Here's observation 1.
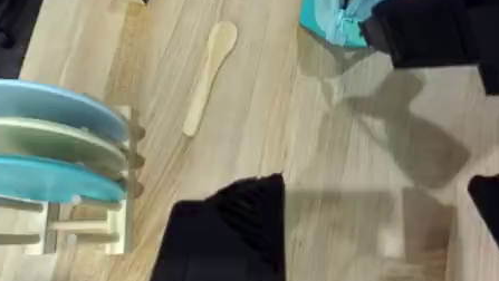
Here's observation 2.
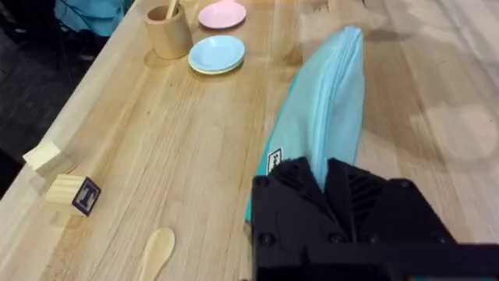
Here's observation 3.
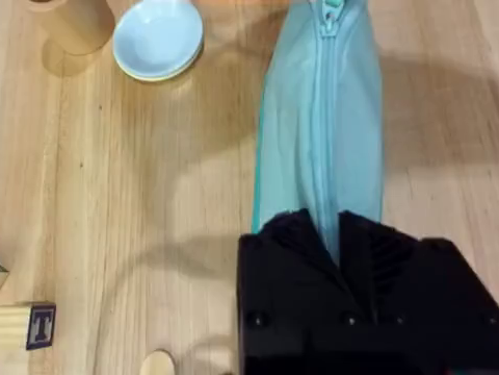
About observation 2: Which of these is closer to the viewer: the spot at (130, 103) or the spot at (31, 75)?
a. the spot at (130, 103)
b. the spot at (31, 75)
a
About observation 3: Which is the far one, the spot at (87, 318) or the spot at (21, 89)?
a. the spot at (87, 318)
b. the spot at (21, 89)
b
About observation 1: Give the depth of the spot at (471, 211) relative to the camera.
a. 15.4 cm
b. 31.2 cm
b
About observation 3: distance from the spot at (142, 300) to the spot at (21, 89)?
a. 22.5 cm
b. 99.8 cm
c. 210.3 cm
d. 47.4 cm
a
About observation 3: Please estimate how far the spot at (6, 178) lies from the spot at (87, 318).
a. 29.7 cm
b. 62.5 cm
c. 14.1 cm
c
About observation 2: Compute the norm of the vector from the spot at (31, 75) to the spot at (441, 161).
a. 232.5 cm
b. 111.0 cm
a
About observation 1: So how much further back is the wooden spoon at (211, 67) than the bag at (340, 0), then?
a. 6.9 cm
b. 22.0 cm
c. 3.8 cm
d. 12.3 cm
a
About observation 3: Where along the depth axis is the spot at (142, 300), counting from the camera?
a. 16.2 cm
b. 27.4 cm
b
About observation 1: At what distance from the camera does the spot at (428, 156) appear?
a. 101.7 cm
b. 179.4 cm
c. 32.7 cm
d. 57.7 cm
c
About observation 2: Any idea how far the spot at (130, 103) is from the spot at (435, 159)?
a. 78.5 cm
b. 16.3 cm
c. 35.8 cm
c
